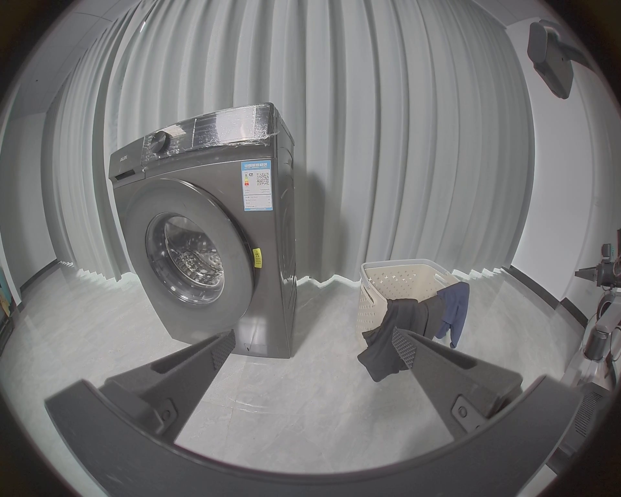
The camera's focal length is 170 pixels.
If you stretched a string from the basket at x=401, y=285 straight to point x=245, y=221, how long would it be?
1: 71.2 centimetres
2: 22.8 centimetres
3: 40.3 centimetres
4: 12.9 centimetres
1: 71.2 centimetres

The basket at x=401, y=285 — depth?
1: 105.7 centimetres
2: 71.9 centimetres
2: 71.9 centimetres

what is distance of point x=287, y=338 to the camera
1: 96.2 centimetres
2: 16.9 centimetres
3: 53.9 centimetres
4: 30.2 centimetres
3: 53.9 centimetres

